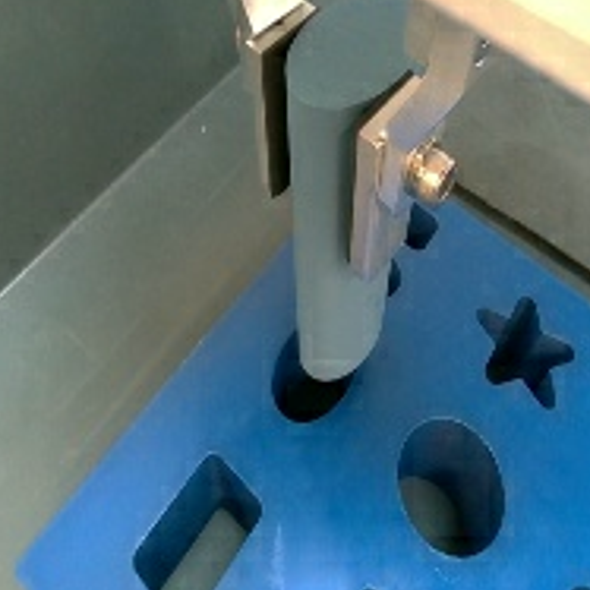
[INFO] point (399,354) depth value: 0.220 m.
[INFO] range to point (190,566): 0.219 m.
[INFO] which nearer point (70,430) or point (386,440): Point (386,440).
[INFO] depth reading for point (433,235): 0.263 m.
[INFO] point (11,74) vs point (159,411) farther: Point (11,74).
